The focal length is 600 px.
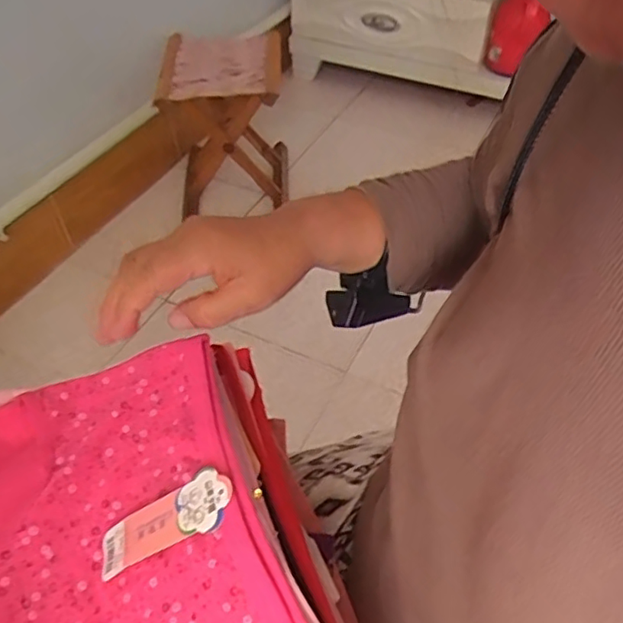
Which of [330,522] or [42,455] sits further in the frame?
[330,522]

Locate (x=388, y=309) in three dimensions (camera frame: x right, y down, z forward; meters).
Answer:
(0.062, -0.002, 0.481)

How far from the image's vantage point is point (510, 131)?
1.160 ft

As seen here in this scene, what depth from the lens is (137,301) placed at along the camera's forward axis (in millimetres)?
357

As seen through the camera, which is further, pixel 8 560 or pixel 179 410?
pixel 179 410

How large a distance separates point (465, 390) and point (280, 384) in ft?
2.68

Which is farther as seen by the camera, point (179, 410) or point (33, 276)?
point (33, 276)

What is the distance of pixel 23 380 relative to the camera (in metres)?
1.11

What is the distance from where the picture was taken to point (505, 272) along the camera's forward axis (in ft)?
0.97

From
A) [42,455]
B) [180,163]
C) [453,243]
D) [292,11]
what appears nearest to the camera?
[42,455]

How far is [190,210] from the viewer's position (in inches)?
54.53

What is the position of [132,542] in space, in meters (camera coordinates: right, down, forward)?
(-0.102, 0.131, 0.341)

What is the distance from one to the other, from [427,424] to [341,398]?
728 millimetres

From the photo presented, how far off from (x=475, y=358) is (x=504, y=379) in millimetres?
28

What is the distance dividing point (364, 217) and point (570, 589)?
262 millimetres

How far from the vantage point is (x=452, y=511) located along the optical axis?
297 mm

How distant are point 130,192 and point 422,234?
114.7 cm

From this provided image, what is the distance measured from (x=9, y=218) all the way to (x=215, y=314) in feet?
3.15

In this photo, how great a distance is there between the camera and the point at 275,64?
1234 mm

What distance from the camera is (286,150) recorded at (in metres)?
1.57

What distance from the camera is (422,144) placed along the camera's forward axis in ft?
6.26

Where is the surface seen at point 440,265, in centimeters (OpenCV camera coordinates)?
(9.9, -3.5, 45.8)

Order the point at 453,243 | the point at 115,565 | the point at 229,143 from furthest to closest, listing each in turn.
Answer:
the point at 229,143
the point at 453,243
the point at 115,565
